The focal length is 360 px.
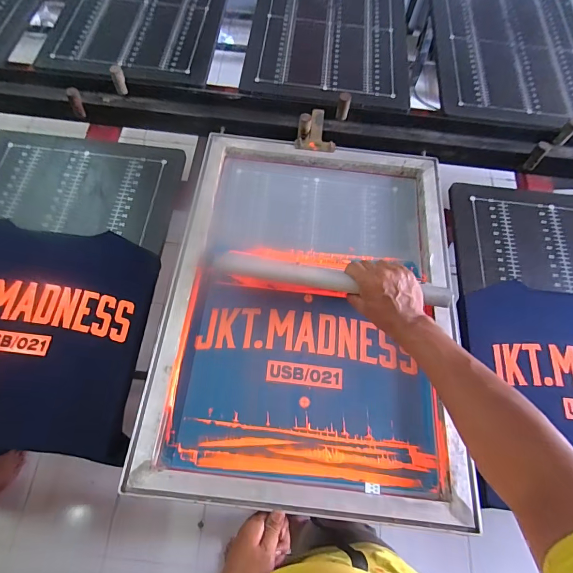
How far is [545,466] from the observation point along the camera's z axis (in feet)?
1.08

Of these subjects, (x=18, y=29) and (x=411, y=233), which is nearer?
(x=411, y=233)

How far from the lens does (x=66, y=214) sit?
0.67 meters

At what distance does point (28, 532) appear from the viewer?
1074 mm

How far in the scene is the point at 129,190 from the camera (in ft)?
2.30

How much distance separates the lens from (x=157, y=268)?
2.100 feet

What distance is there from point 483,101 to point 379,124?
26.1 centimetres

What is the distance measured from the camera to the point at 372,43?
942mm

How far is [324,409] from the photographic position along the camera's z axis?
52.7 centimetres

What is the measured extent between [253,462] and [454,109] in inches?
33.91

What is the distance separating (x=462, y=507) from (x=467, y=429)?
147mm

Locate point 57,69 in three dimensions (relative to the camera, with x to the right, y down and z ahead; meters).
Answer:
(-0.524, -0.492, 0.835)

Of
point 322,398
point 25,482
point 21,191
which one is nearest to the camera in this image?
point 322,398

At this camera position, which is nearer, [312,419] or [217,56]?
[312,419]

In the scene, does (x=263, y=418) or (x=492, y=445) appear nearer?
(x=492, y=445)

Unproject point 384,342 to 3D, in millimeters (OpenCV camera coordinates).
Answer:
(159, 94, 588)

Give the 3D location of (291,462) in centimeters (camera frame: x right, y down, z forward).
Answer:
(0.6, 25.0, 49.1)

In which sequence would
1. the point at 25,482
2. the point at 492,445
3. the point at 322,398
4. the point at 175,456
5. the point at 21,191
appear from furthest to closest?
the point at 25,482, the point at 21,191, the point at 322,398, the point at 175,456, the point at 492,445

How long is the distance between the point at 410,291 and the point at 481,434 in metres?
0.19

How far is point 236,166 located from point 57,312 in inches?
16.75

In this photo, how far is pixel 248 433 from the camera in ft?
1.66

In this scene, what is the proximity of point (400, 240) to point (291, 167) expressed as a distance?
262 millimetres

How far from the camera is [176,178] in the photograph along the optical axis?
72.6 cm
